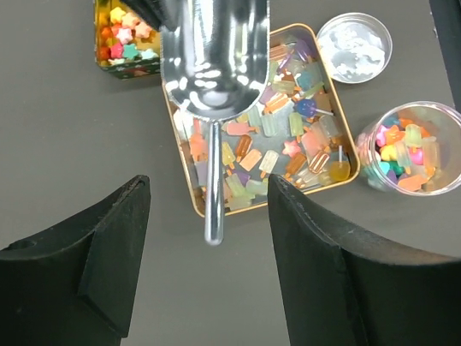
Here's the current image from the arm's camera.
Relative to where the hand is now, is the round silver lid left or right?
right
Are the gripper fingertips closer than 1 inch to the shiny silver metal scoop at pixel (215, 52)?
No
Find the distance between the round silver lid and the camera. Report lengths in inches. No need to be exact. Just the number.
16
